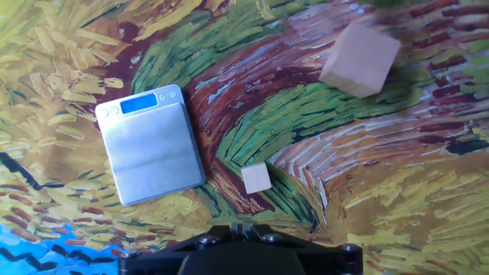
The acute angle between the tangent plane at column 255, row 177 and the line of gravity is 89°.
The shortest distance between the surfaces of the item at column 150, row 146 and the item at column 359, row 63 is 0.162 meters.
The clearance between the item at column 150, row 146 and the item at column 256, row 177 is 0.045 meters.
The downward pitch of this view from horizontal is 90°.
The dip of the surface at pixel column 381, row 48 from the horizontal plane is 4°.
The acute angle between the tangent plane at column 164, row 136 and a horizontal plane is 2°.
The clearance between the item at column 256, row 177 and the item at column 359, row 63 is 0.118 meters.
